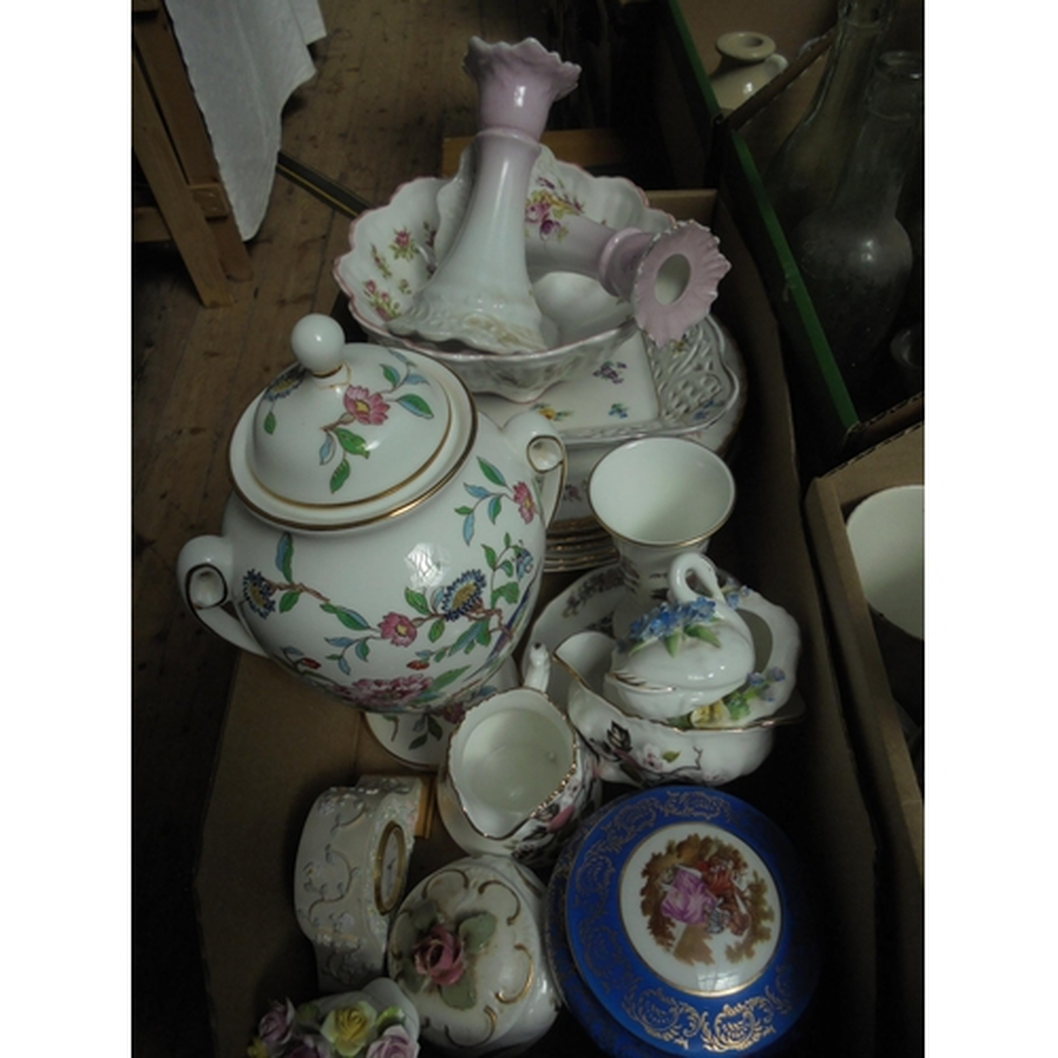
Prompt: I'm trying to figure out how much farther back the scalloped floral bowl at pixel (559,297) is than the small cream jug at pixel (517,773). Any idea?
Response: 4.8 inches

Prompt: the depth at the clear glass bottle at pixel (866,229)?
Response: 24.7 inches

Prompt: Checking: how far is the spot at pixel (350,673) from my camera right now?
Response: 19.4 inches

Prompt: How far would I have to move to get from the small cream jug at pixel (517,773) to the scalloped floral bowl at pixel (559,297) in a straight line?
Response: 12.5 inches

